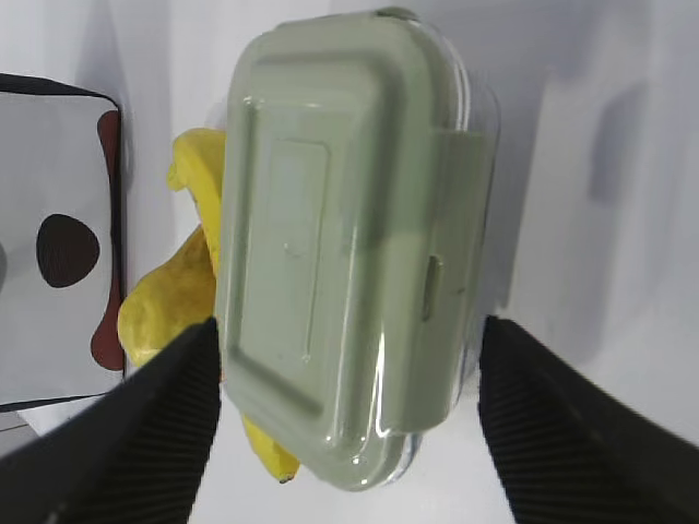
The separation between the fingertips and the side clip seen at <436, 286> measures 0.035 m.
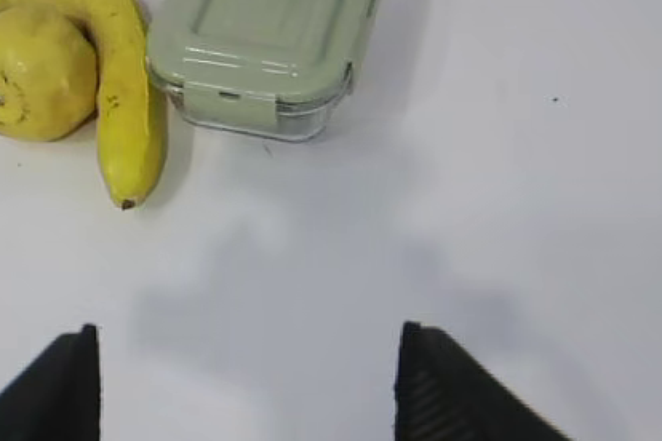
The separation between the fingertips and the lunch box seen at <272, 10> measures 0.292 m.
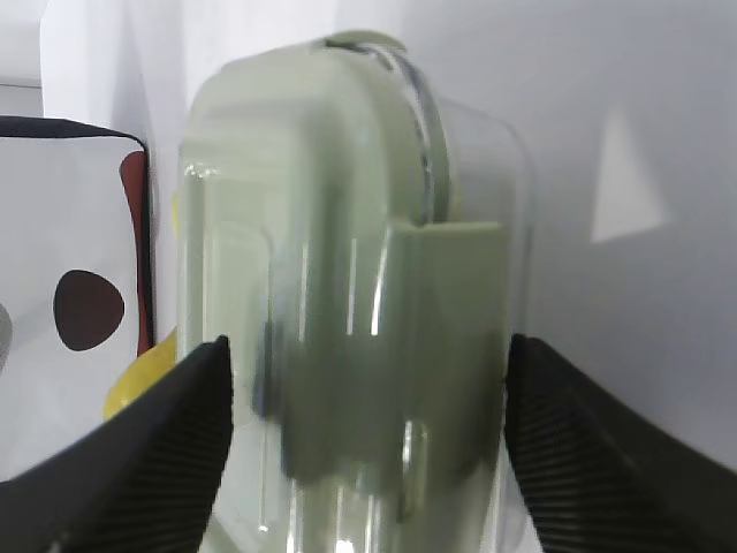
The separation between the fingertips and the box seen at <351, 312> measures 0.031 m.
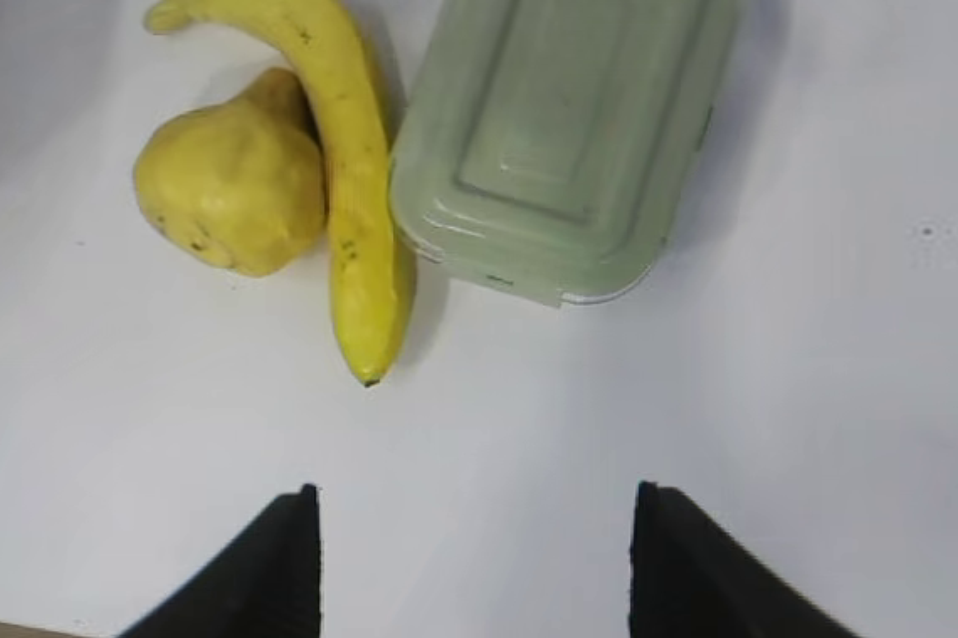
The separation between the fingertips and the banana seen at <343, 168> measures 0.232 m.
